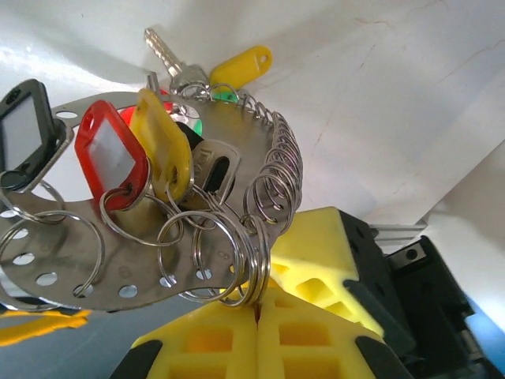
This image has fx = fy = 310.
Q: Which way, right or left, should the robot turn its wrist to bring the red tag @ (x=111, y=155) to the middle of the picture? Answer in JSON.
A: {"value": "left"}
Q: To line the yellow tag @ (x=249, y=65) up vertically with the red tag @ (x=111, y=155) in the picture, must the yellow tag @ (x=249, y=65) slide to the left? Answer in JSON.
A: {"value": "yes"}
Q: If I tell someone to run a cable straight from the camera to one object, which needs more cable, the yellow tag @ (x=249, y=65) or the red tag @ (x=111, y=155)? Answer in JSON.
A: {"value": "the yellow tag"}
